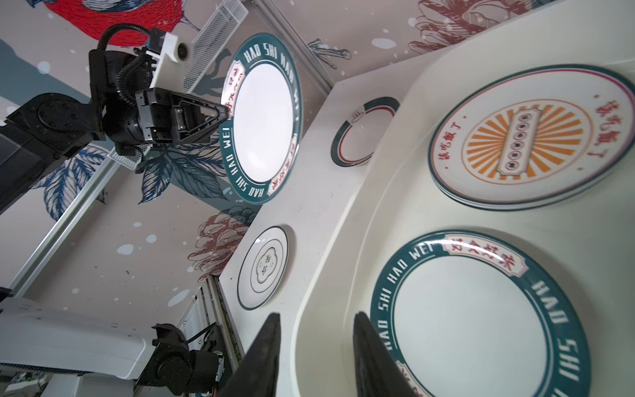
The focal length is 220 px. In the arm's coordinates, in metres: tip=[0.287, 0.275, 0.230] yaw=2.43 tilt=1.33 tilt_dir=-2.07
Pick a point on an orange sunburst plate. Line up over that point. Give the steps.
Orange sunburst plate: at (526, 137)
Spot straight below the gripper: (461, 380)
Error right in the picture: about 0.161 m
Error up in the picture: about 0.189 m
Picture right, in the arm's axes = (cos(yaw), sin(yaw)) = (cos(2.43), sin(2.43)) = (-0.757, 0.653)
Picture up, in the arm's axes = (-sin(yaw), cos(yaw)) = (-0.653, -0.757)
Move = error right * picture right + error up * picture up = 0.161 * (-0.757, 0.653) + 0.189 * (-0.653, -0.757) = (-0.245, -0.038) m
Target = tip + move = (0.287, 0.275) + (-0.245, -0.038) = (0.042, 0.237) m
Length of the move = sqrt((-0.245)^2 + (-0.038)^2) = 0.248 m
Lined up already (within 0.02 m)? 0.248 >= 0.02, so no
